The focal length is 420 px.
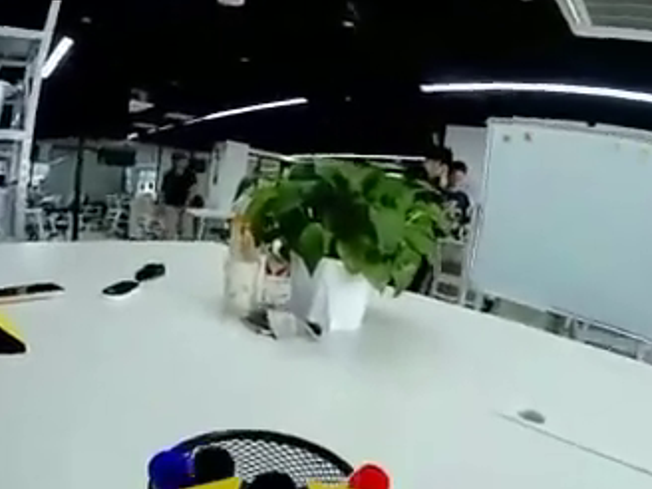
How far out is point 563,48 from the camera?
2.784 meters

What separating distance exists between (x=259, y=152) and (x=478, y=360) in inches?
210.59

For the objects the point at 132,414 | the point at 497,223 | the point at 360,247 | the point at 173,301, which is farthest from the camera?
the point at 497,223

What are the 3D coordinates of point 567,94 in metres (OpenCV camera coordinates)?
(2.553, -1.605, 3.652)

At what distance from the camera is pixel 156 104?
5.145m

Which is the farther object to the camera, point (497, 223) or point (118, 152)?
point (118, 152)

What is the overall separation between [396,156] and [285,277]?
4487mm

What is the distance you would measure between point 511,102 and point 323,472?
4.998m

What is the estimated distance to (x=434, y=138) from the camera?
4.956 m

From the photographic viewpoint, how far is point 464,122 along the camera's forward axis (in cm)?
489.9

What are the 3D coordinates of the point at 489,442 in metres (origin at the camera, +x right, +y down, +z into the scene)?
(0.185, 0.204, 0.393)

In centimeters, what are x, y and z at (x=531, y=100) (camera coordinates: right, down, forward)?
(232.0, -163.1, 408.0)

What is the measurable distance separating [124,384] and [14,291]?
454 millimetres

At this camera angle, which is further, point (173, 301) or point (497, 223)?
point (497, 223)

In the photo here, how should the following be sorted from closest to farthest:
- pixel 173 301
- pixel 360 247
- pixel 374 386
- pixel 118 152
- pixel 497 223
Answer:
pixel 374 386
pixel 360 247
pixel 173 301
pixel 497 223
pixel 118 152

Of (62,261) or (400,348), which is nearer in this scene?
(400,348)

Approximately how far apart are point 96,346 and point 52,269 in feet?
1.950

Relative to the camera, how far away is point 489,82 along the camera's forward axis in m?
3.824

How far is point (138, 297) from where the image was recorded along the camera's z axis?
0.780 metres

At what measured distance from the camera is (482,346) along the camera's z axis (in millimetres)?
777

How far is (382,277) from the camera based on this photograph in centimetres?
69.8

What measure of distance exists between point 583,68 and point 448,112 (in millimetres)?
2071

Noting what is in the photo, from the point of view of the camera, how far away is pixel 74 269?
38.12 inches
